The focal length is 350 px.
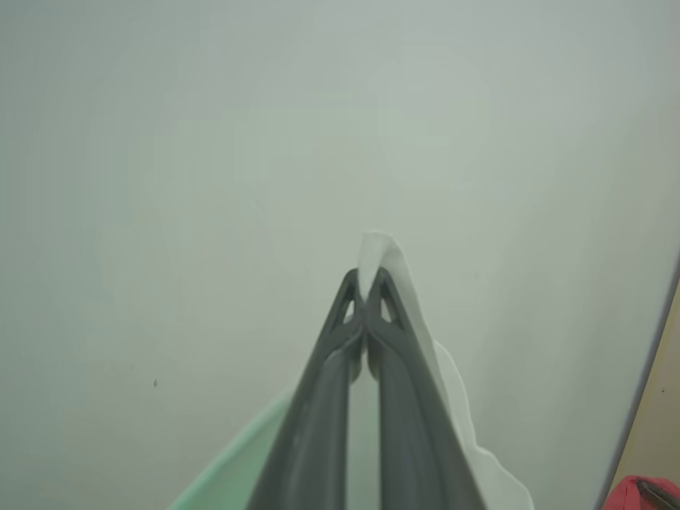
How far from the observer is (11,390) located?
34.2 centimetres

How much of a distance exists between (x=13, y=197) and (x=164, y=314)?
0.598 feet

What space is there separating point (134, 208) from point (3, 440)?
271 millimetres

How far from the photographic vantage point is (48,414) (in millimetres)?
359

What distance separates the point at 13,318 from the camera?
34.1cm

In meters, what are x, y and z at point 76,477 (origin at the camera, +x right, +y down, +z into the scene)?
(-0.294, 0.248, 0.374)

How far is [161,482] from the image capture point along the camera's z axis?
0.417 metres

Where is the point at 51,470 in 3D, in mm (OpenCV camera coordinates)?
(-313, 233, 362)

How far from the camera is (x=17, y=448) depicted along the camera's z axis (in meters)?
0.346

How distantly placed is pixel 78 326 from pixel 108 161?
0.580 ft

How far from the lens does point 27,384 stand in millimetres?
349

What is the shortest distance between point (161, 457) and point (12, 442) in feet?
0.491

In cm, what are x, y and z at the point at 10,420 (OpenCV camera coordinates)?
(-33.6, 16.8, 34.3)

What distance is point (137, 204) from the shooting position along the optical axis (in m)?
0.381

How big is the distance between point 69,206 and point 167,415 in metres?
0.258

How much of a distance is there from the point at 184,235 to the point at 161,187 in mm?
57

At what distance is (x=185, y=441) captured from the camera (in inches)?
16.78

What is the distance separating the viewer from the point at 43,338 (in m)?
0.354
